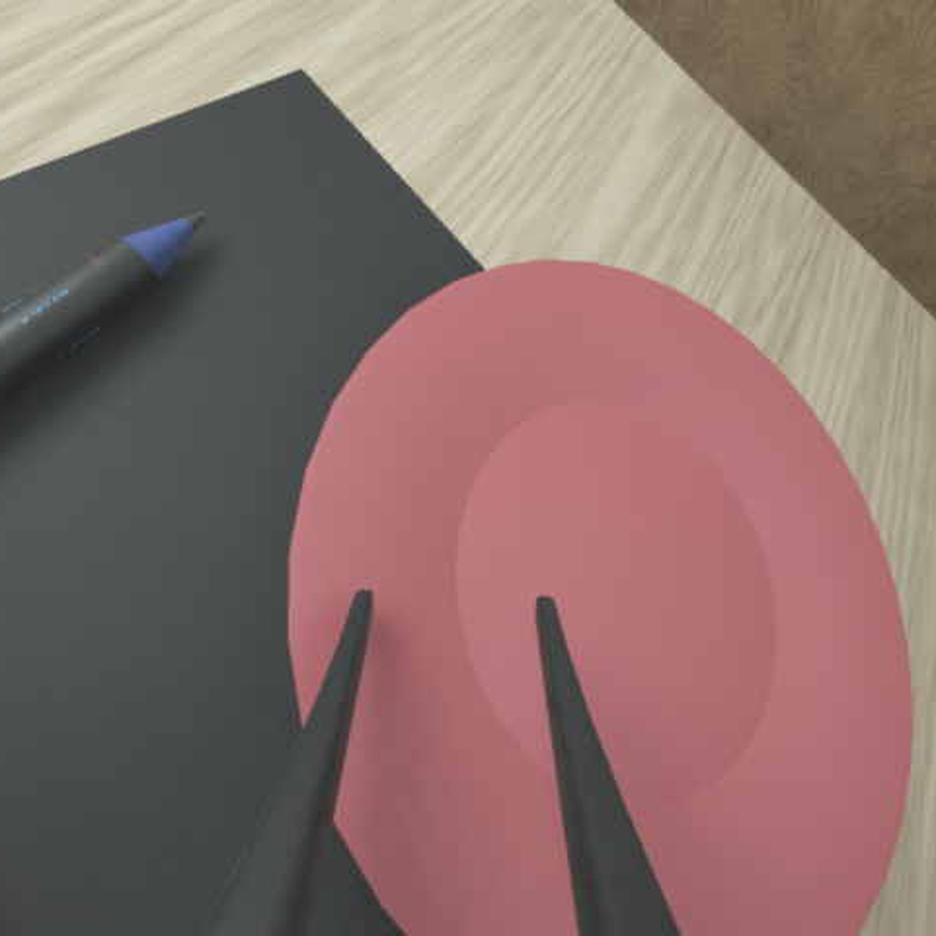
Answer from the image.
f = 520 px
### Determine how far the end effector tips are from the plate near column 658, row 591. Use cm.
Roughly 8.9 centimetres.

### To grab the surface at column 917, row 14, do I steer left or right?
Right, judging by the image.

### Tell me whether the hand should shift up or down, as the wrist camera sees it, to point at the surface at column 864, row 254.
Up in the wrist-cam view.

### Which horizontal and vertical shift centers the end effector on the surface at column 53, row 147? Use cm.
I'd say 11.8 centimetres left and 9.4 centimetres up.

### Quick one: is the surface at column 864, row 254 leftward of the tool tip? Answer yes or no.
No.

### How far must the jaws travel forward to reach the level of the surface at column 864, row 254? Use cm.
25.4 centimetres forward.

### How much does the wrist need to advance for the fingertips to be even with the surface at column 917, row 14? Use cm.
Looks like 29.7 centimetres.

